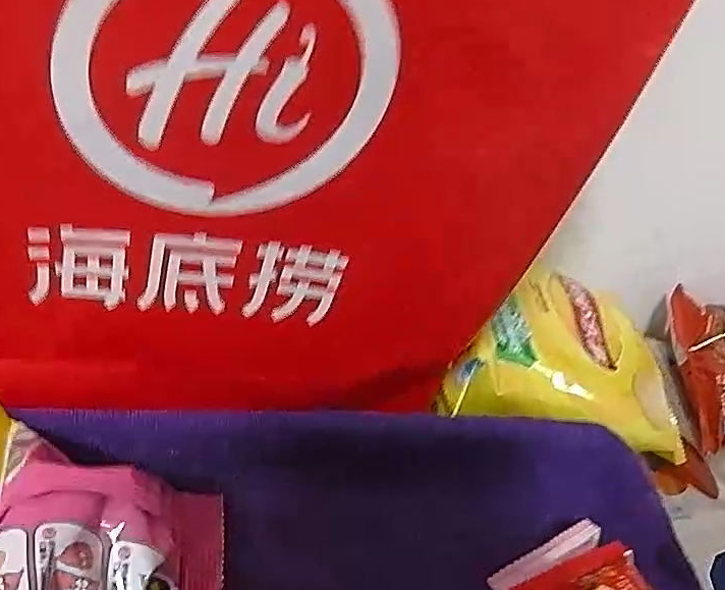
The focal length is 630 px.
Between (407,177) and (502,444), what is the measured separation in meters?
0.137

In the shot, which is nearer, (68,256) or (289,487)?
(68,256)

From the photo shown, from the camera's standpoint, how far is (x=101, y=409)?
0.635 feet

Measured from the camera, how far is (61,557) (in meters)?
0.117

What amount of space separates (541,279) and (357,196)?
0.651 ft

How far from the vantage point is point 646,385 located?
1.139 feet

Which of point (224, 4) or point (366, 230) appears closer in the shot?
point (224, 4)

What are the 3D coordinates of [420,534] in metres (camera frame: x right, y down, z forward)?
(0.025, 0.094, 0.236)

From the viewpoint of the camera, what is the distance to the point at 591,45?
0.158 meters

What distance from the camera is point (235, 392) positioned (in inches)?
8.48

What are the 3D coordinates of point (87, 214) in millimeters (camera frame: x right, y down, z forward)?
(-72, -25, 158)

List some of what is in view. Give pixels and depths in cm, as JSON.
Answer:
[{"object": "purple cloth", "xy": [368, 480], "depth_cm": 24.0}]

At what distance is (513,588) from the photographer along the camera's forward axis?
0.207 metres

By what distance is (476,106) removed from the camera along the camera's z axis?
0.548 ft

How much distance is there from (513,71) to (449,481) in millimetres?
166

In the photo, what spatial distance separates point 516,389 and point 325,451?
10.2 centimetres

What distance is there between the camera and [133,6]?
126 mm

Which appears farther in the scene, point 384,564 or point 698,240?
point 698,240
